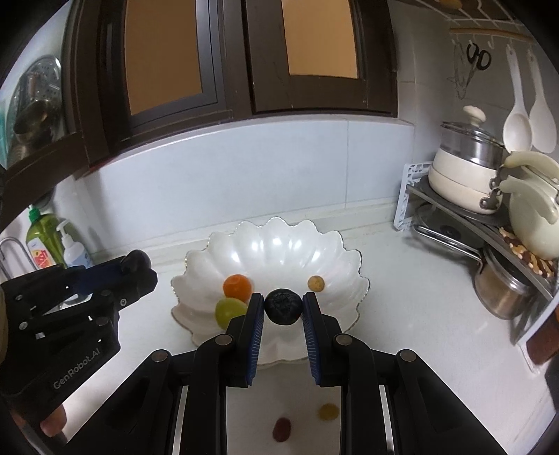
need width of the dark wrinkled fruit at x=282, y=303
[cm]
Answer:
2.2 centimetres
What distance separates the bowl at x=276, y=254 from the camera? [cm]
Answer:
40.4 centimetres
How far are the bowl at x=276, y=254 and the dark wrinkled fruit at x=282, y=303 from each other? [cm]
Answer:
28.7 centimetres
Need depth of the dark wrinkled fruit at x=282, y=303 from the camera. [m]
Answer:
0.117 metres
